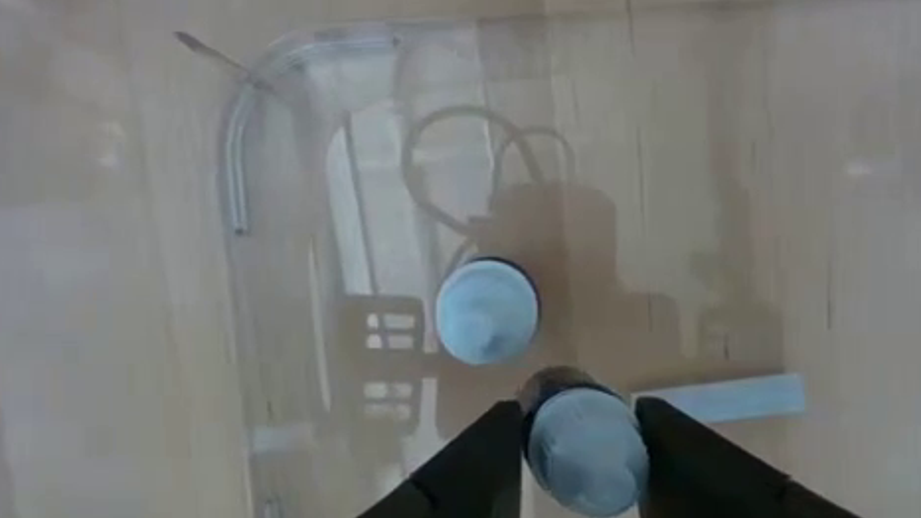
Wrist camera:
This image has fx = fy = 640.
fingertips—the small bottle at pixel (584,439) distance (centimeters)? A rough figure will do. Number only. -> 2
